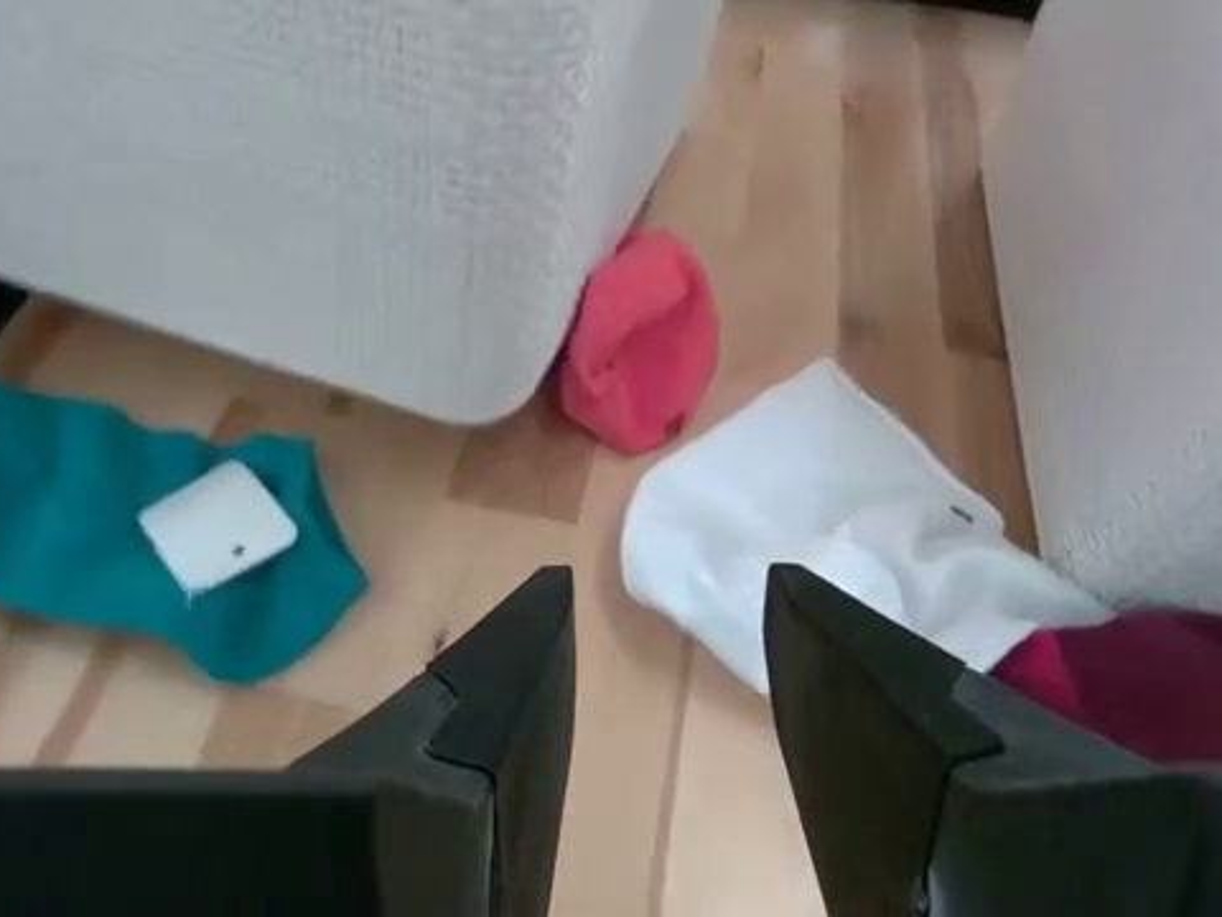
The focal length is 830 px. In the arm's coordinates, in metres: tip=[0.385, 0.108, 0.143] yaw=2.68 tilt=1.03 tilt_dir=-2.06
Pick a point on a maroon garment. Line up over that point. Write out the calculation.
Maroon garment: at (1200, 686)
Where the gripper would land: (598, 860)
Error right in the picture ≈ 0.161 m
Error up in the picture ≈ 0.038 m
Picture right, in the arm's axes = (cos(yaw), sin(yaw)) = (cos(2.68), sin(2.68)) = (-0.895, 0.445)
Picture up, in the arm's axes = (-sin(yaw), cos(yaw)) = (-0.445, -0.895)
Move = error right × picture right + error up × picture up = 0.161 × (-0.895, 0.445) + 0.038 × (-0.445, -0.895) = (-0.161, 0.038) m
New position = tip + move = (0.385, 0.108) + (-0.161, 0.038) = (0.224, 0.146) m
Length of the move = √((-0.161)² + 0.038²) = 0.165 m
Lined up before moving (within 0.02 m)? 0.165 ≥ 0.02, so no
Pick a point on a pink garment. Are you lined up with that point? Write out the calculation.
Pink garment: at (640, 347)
Where the gripper would land: (598, 860)
Error right in the picture ≈ 0.013 m
Error up in the picture ≈ 0.161 m
Picture right, in the arm's axes = (cos(yaw), sin(yaw)) = (cos(2.68), sin(2.68)) = (-0.895, 0.445)
Picture up, in the arm's axes = (-sin(yaw), cos(yaw)) = (-0.445, -0.895)
Move = error right × picture right + error up × picture up = 0.013 × (-0.895, 0.445) + 0.161 × (-0.445, -0.895) = (-0.083, -0.138) m
New position = tip + move = (0.385, 0.108) + (-0.083, -0.138) = (0.302, -0.030) m
Length of the move = √((-0.083)² + (-0.138)²) = 0.161 m
Lined up (within 0.02 m)? 0.161 ≥ 0.02, so no
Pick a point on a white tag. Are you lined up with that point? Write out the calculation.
White tag: at (215, 526)
Where the gripper would land: (598, 860)
Error right in the picture ≈ -0.117 m
Error up in the picture ≈ 0.086 m
Picture right, in the arm's axes = (cos(yaw), sin(yaw)) = (cos(2.68), sin(2.68)) = (-0.895, 0.445)
Picture up, in the arm's axes = (-sin(yaw), cos(yaw)) = (-0.445, -0.895)
Move = error right × picture right + error up × picture up = -0.117 × (-0.895, 0.445) + 0.086 × (-0.445, -0.895) = (0.066, -0.129) m
New position = tip + move = (0.385, 0.108) + (0.066, -0.129) = (0.451, -0.021) m
Length of the move = √(0.066² + (-0.129)²) = 0.145 m
Lined up (within 0.02 m)? 0.145 ≥ 0.02, so no
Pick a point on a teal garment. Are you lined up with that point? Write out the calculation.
Teal garment: at (11, 475)
Where the gripper would land: (598, 860)
Error right in the picture ≈ -0.190 m
Error up in the picture ≈ 0.105 m
Picture right, in the arm's axes = (cos(yaw), sin(yaw)) = (cos(2.68), sin(2.68)) = (-0.895, 0.445)
Picture up, in the arm's axes = (-sin(yaw), cos(yaw)) = (-0.445, -0.895)
Move = error right × picture right + error up × picture up = -0.190 × (-0.895, 0.445) + 0.105 × (-0.445, -0.895) = (0.123, -0.179) m
New position = tip + move = (0.385, 0.108) + (0.123, -0.179) = (0.508, -0.071) m
Length of the move = √(0.123² + (-0.179)²) = 0.217 m
Lined up (within 0.02 m)? 0.217 ≥ 0.02, so no
